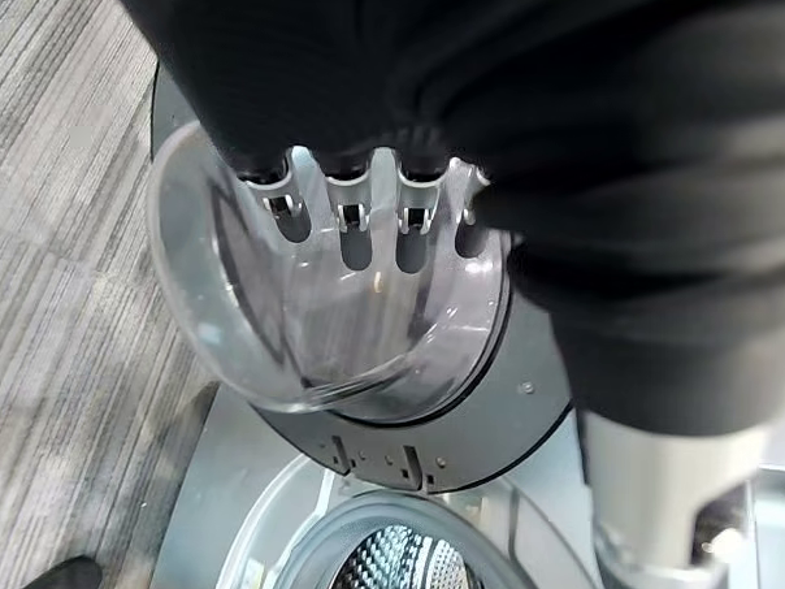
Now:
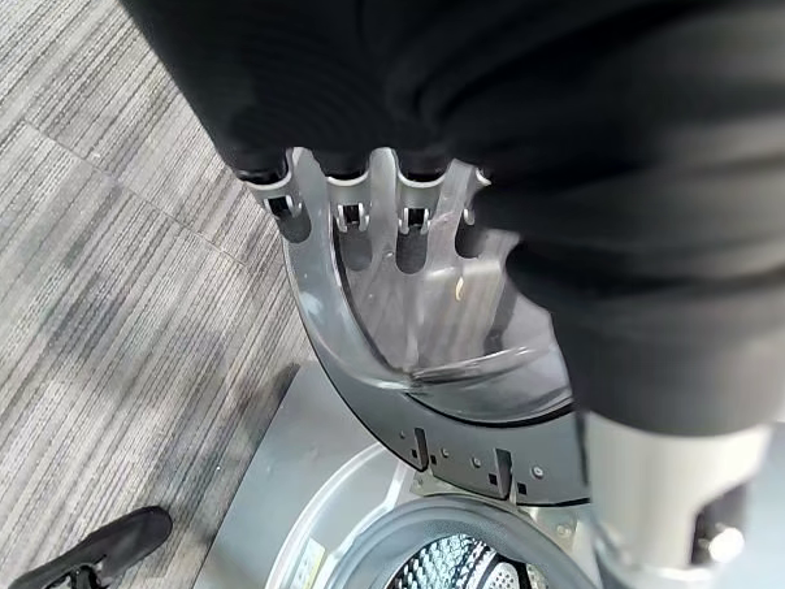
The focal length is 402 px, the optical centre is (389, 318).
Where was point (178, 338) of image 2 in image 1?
[74, 378]
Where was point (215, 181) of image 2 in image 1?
[90, 202]
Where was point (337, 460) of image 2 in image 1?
[265, 476]
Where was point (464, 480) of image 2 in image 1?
[382, 478]
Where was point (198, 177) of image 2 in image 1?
[69, 200]
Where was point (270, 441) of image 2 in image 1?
[198, 467]
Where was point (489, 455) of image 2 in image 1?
[398, 452]
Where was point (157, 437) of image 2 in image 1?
[68, 485]
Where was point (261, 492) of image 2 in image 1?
[193, 520]
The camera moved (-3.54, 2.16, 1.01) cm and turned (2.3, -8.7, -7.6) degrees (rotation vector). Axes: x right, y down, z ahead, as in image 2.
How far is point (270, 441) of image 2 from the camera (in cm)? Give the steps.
Same point in image 1: (198, 467)
Lens distortion: small
With the camera's turn undone = (198, 467) rotated by (-2.3, 8.7, 7.6) degrees = (248, 454)
Disparity in x = 248 - 270 = -22 px
Pixels from centre = 248 - 389 = -141 px
Depth = (focal length * move right - pixels from centre * move ahead) / disparity = (402 * (-3.54) - (-141) * 1.01) / (-22) = (-1423.08 - (-142.41)) / (-22) = -1280.67 / (-22) = 58.2 cm
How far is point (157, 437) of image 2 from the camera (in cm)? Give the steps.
Same point in image 1: (68, 485)
Lens distortion: small
With the camera's turn undone = (68, 485) rotated by (-2.3, 8.7, 7.6) degrees = (136, 449)
Disparity in x = 136 - 157 = -21 px
Pixels from centre = 136 - 389 = -253 px
Depth = (focal length * move right - pixels from centre * move ahead) / disparity = (402 * (-3.54) - (-253) * 1.01) / (-21) = (-1423.08 - (-255.53)) / (-21) = -1167.55 / (-21) = 55.6 cm
